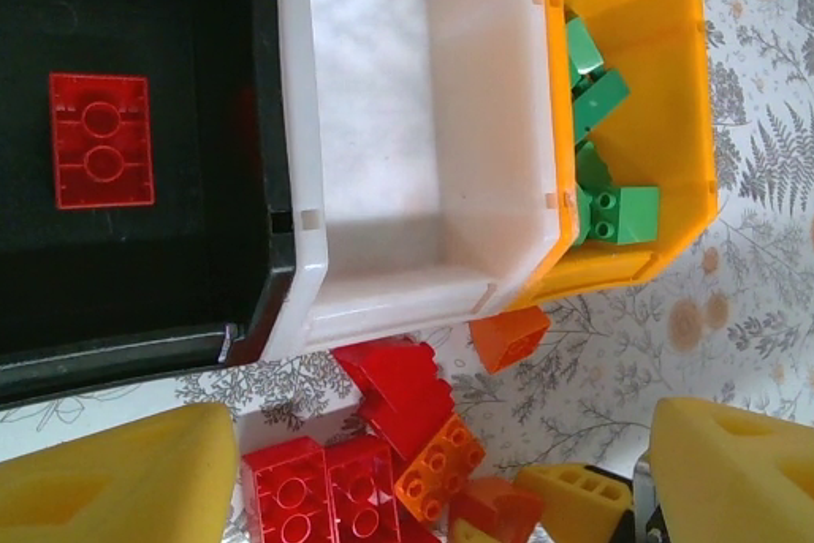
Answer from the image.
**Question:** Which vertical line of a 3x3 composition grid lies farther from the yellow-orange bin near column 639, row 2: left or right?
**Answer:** Left

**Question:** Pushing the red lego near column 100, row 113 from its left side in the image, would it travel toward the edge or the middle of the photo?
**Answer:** The middle

